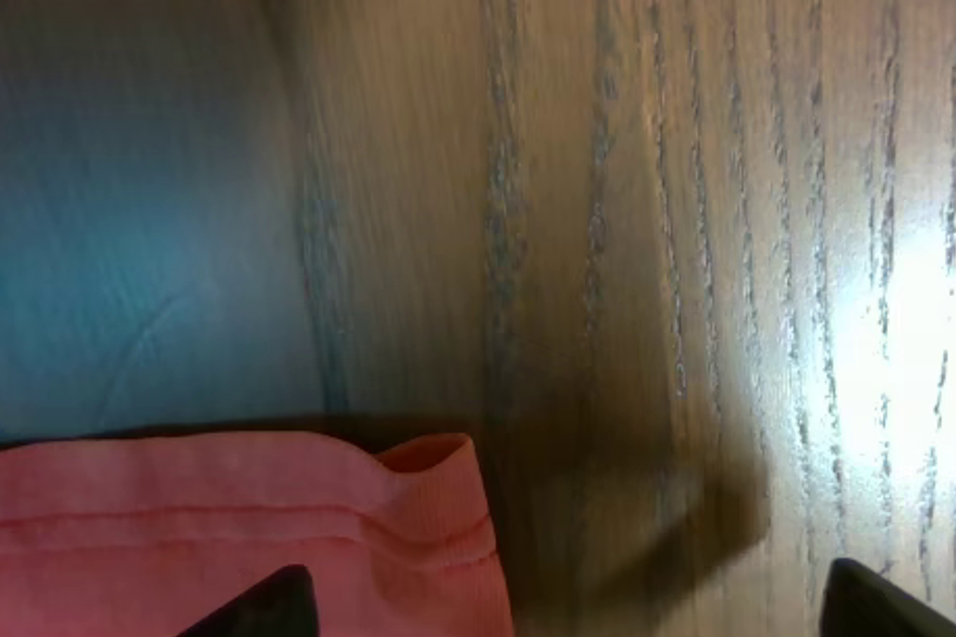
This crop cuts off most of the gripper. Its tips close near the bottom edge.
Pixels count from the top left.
(1) How far should the end effector advance along its axis to be level with the red fabric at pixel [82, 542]? Round it.
Solution: 2 centimetres.
(2) By how much, and which way, is the red fabric off to the side of the gripper? Round it.
Solution: 8 centimetres left.
